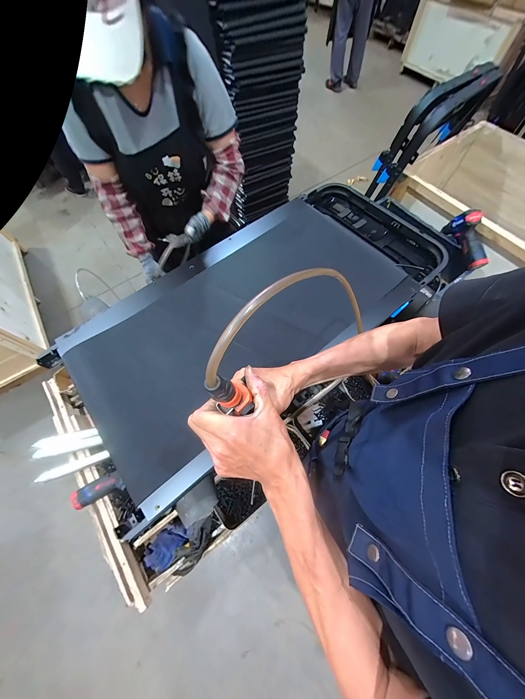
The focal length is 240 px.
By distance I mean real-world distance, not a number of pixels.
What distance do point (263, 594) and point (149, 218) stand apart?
1.618 meters

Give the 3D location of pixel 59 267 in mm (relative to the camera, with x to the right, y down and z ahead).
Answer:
(-1633, -662, 1926)

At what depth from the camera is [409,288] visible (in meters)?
0.652

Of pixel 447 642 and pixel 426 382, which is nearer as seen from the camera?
pixel 447 642

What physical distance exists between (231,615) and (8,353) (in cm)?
166.8

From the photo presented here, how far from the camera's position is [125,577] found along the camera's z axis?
641mm

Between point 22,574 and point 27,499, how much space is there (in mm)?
313

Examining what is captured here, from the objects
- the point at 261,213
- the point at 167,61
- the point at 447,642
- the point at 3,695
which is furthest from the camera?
the point at 261,213

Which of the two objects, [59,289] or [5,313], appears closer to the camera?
[5,313]

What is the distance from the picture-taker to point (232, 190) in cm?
79.4

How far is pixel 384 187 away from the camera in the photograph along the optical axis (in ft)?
3.458

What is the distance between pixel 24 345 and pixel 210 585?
1.514m

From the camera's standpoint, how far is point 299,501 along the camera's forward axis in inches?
10.75

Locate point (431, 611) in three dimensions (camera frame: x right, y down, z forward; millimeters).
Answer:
(126, 195, 179)

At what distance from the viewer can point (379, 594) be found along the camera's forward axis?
0.219 m

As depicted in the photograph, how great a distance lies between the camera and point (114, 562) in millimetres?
652

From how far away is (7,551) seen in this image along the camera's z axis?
3.740ft

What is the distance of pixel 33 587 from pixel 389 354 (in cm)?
175.8

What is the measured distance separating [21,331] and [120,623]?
153.5 centimetres

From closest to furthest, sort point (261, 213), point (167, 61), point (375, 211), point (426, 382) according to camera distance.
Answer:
1. point (426, 382)
2. point (167, 61)
3. point (375, 211)
4. point (261, 213)

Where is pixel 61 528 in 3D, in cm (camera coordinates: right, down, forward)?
(-101.1, 90.0, 120.5)

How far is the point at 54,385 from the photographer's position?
85.1 centimetres
